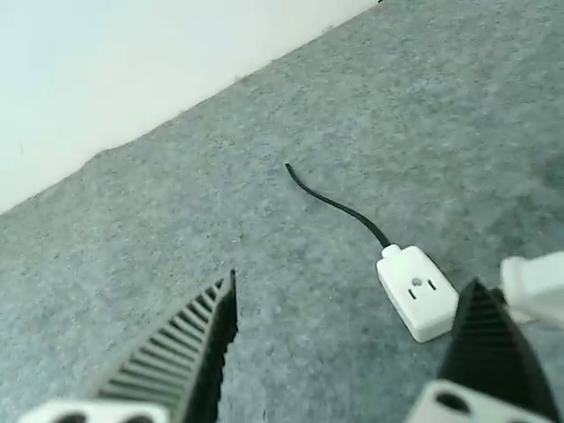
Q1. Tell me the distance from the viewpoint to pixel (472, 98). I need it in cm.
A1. Roughly 31.0 cm

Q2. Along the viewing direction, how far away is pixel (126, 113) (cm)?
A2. Roughly 46.2 cm

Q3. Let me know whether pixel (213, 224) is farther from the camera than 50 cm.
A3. No

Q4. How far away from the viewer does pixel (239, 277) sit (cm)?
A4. Roughly 28.9 cm

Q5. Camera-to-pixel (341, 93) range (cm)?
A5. Roughly 37.4 cm

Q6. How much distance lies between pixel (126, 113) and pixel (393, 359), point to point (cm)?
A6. Roughly 39.3 cm

